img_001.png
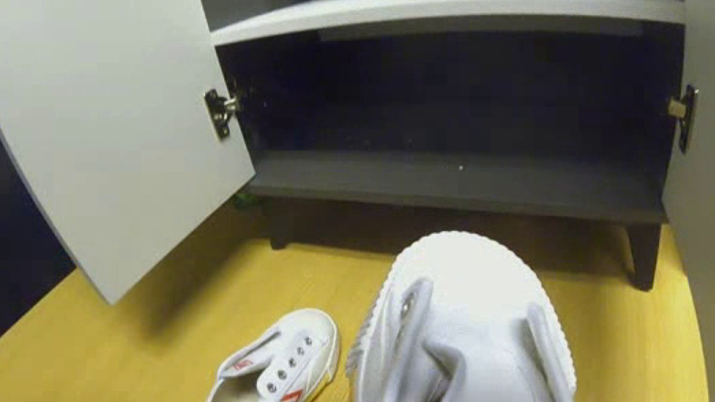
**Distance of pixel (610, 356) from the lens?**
0.340 m.

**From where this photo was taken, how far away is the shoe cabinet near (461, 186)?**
0.419 m.

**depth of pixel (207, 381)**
0.406 m.

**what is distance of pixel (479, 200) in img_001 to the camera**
0.398 m.

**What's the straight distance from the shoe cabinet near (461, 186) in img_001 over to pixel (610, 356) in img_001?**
0.242 m.

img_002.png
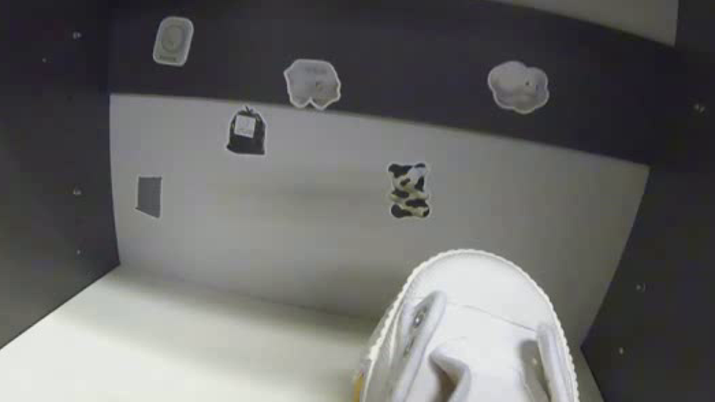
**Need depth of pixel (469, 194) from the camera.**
0.340 m.

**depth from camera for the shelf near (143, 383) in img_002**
0.263 m.

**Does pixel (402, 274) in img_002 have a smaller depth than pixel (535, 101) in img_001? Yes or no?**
Yes.

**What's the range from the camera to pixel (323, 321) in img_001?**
0.402 m.

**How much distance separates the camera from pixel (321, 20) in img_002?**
0.315 m.

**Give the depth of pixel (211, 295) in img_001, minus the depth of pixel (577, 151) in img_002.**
0.221 m.

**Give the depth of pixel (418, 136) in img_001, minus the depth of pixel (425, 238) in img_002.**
0.184 m.

